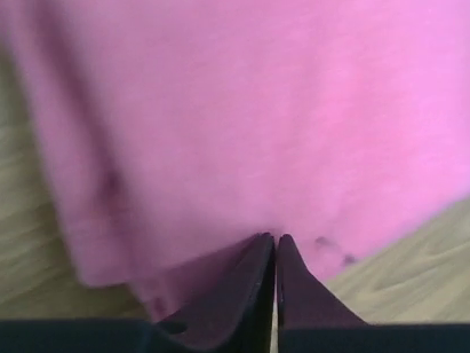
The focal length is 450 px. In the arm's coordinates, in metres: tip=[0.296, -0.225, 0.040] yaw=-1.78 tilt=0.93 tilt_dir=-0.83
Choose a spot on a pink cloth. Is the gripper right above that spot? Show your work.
Pink cloth: at (317, 75)
Spot straight below the gripper: (245, 226)
Gap right in the picture ≈ 0.032 m
Gap up in the picture ≈ 0.055 m
Picture right, in the arm's axes = (cos(yaw), sin(yaw)) = (cos(-1.78), sin(-1.78)) = (-0.208, -0.978)
Picture up, in the arm's axes = (-sin(yaw), cos(yaw)) = (0.978, -0.208)
Move = gap right · picture right + gap up · picture up = 0.032 · (-0.208, -0.978) + 0.055 · (0.978, -0.208) = (0.047, -0.043) m
New position = tip + move = (0.296, -0.225) + (0.047, -0.043) = (0.343, -0.268) m
Distance to move = √(0.047² + (-0.043)²) = 0.064 m
Lined up (within 0.02 m)? 0.064 ≥ 0.02, so no
